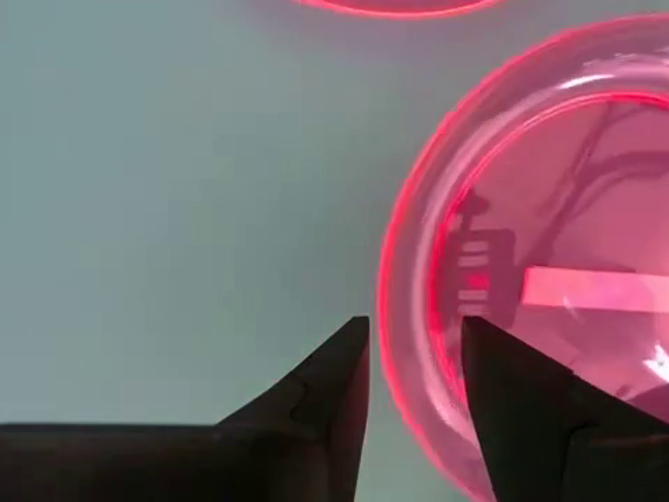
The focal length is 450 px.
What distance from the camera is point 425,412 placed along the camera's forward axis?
0.13m

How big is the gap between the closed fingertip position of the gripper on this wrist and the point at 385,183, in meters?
0.04

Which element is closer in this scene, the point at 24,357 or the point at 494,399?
the point at 494,399

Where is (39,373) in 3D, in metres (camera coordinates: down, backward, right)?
(0.032, -0.123, -0.077)

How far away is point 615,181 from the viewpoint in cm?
12.7

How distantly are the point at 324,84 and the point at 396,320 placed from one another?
6.7cm

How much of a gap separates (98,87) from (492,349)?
0.363 ft

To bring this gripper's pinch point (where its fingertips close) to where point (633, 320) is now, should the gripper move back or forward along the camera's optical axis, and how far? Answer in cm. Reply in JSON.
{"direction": "forward", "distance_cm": 2.3}

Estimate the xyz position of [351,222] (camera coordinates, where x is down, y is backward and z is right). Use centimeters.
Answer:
(-0.8, -12.3, 0.5)

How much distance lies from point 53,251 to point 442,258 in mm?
103

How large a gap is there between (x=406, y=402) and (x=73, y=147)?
112 mm

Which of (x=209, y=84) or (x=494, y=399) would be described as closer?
(x=494, y=399)

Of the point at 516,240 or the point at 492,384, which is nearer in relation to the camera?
the point at 492,384

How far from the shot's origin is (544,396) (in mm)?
64

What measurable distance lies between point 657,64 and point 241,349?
0.14m

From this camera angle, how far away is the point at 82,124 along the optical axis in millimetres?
117

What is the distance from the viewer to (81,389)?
0.408 feet

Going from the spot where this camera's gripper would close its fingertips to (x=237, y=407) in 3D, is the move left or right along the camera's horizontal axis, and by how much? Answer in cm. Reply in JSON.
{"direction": "left", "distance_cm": 4.6}

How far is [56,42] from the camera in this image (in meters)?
0.11

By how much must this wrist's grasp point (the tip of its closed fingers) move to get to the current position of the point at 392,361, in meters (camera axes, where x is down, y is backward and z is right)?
(0.012, -0.022, -0.002)

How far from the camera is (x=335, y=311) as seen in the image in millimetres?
126

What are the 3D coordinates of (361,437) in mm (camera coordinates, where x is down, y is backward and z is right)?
(36, -88, 5)

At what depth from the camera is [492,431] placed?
82mm

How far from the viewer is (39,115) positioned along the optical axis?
0.380 ft

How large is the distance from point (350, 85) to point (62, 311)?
9.5 centimetres
